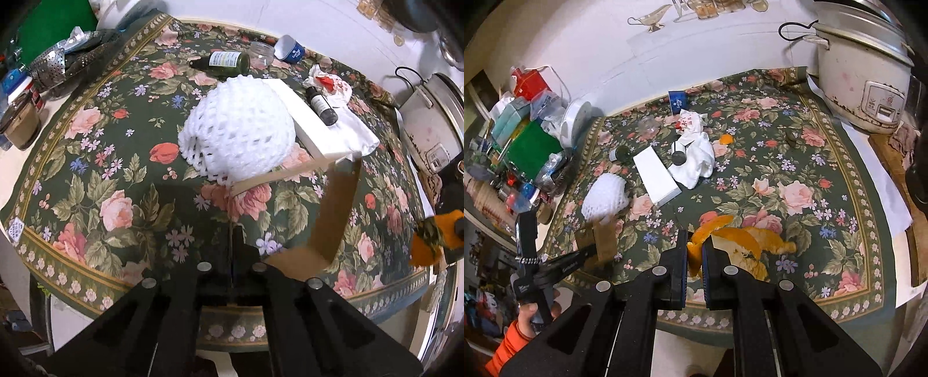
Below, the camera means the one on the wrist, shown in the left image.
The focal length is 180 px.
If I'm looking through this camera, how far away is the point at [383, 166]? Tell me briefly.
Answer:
The point at [383, 166] has a depth from the camera of 238 mm.
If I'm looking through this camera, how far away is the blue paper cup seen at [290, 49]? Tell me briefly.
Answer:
The blue paper cup seen at [290, 49] has a depth from the camera of 287 mm.
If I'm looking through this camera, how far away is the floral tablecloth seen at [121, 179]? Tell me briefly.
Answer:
The floral tablecloth seen at [121, 179] has a depth from the camera of 136 mm.
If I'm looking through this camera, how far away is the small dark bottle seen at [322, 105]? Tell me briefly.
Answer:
The small dark bottle seen at [322, 105] has a depth from the camera of 221 mm.
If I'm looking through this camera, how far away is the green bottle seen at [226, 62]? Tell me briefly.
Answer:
The green bottle seen at [226, 62] has a depth from the camera of 192 mm.
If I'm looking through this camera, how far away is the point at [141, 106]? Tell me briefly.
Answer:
The point at [141, 106] has a depth from the camera of 177 mm.
